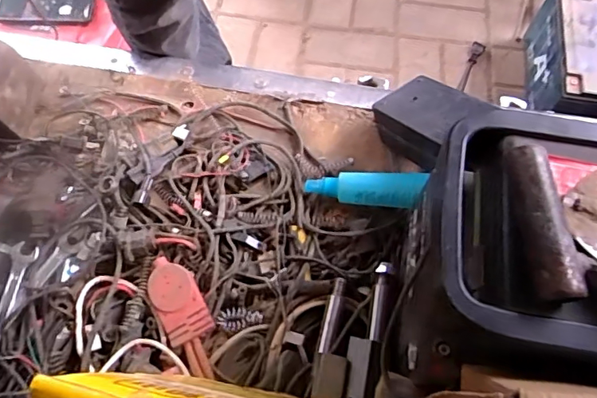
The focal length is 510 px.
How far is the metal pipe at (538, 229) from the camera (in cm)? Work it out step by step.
Edges: (518, 136), (566, 301)
True span ~ 11.2 cm
Apparent span = sqrt((566 - 518)**2 + (301 - 136)**2) = 172 px
Depth = focal length * true span / apparent span = 510 * 11.2 / 172 = 33.2 cm
